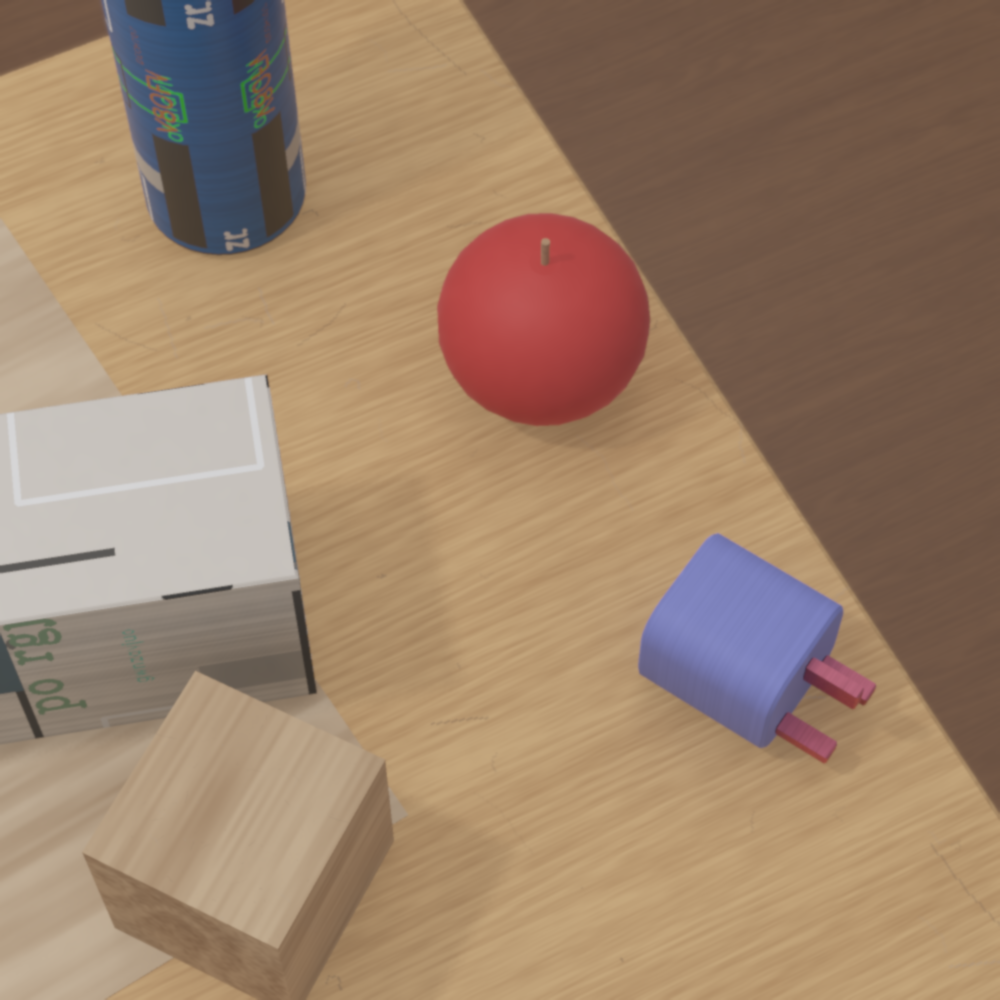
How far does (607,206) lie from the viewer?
6.051 feet

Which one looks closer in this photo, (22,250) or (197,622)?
(197,622)

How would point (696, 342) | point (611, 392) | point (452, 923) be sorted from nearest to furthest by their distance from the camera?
point (452, 923) → point (611, 392) → point (696, 342)

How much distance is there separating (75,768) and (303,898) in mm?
110

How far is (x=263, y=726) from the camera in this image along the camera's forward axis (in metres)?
0.61

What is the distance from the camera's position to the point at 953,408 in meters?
1.75

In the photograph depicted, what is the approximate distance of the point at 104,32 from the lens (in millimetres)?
1935

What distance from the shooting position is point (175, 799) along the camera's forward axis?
60.0 cm

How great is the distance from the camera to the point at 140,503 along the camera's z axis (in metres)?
0.62

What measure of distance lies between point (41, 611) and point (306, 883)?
0.330 ft

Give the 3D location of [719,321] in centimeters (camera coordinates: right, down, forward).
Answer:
(17.0, -13.8, 178.9)

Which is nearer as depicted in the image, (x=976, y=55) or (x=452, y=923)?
(x=452, y=923)

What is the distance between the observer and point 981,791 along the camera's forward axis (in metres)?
0.66

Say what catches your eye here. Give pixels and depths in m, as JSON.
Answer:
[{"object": "charger", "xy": [748, 647], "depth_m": 0.643}]

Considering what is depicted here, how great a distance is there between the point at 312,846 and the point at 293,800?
14 mm

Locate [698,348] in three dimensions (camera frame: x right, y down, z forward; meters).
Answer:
(0.152, -0.116, 1.777)

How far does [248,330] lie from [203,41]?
111 mm

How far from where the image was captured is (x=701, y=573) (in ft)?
2.15
